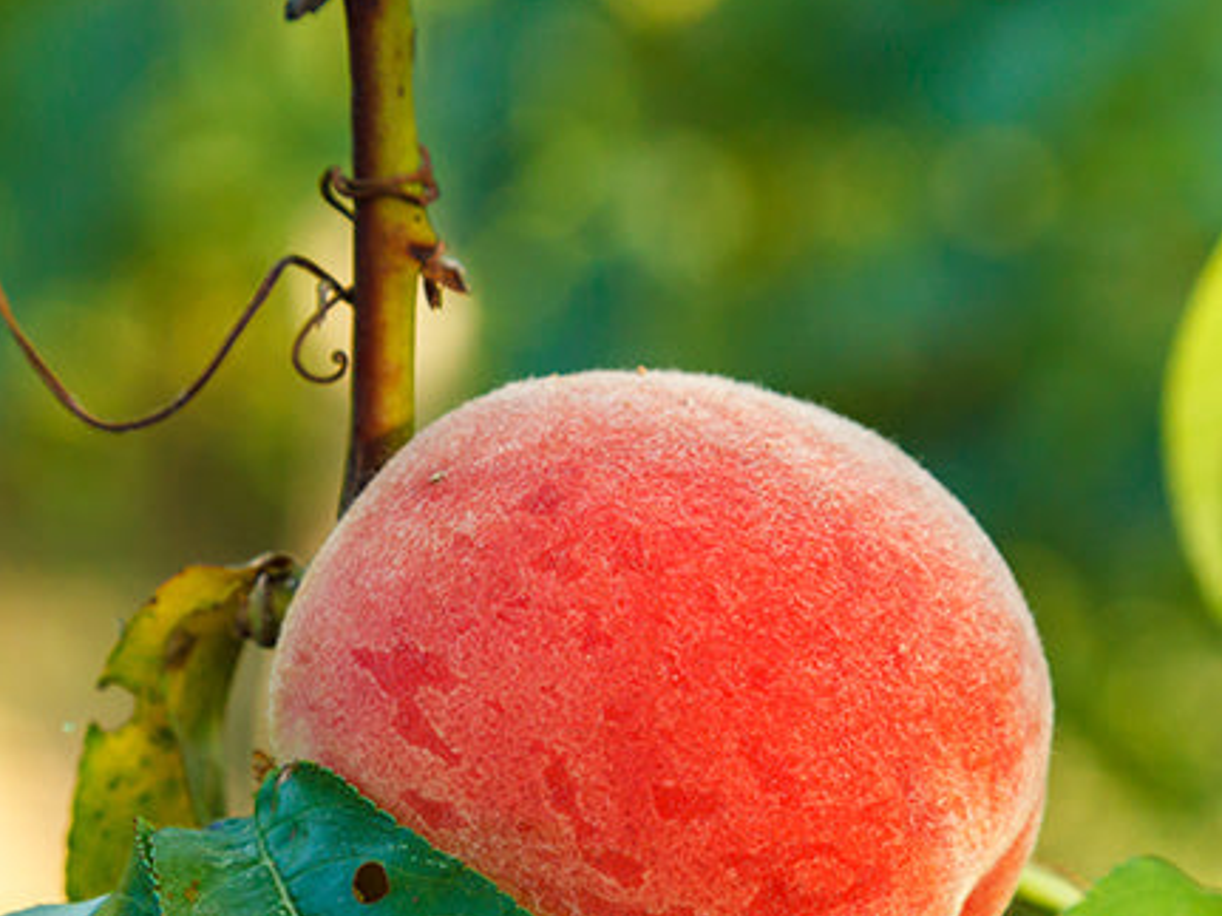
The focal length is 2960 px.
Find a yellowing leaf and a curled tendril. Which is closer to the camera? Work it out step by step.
Yellowing leaf: pixel (168, 713), depth: about 32.3 cm
Curled tendril: pixel (208, 372), depth: about 29.3 cm
Compare the depths: 29.3 < 32.3
Closer: curled tendril
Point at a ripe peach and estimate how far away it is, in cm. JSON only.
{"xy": [690, 707], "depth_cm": 26.8}
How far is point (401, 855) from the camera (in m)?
0.263
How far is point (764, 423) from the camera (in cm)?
29.0
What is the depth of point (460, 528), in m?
0.275
